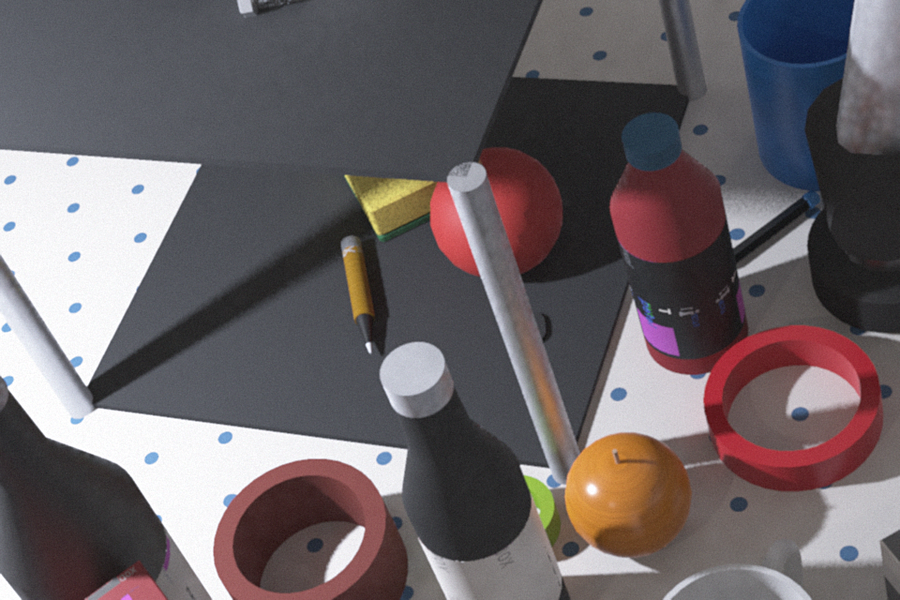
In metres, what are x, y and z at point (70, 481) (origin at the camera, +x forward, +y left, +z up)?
(0.856, 0.173, -0.083)

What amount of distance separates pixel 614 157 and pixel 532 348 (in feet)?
0.899

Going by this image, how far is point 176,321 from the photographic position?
3.979 ft

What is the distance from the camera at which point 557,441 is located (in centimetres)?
103.1

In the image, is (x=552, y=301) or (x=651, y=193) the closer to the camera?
(x=651, y=193)

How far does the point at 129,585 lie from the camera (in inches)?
33.65

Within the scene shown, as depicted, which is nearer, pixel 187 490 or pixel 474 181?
pixel 474 181

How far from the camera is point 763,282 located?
1.122 m

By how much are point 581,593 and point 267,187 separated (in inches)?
15.68

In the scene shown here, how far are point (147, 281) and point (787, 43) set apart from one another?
44.2cm

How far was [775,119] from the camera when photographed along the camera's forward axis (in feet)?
3.686

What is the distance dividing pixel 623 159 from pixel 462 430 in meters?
0.389

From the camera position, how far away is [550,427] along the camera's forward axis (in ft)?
3.350

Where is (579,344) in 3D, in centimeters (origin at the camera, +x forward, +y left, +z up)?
(111.9, -7.7, -2.7)

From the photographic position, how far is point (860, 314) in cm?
106.6

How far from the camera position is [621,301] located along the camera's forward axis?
44.62 inches

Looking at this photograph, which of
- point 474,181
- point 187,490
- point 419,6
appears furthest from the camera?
point 187,490
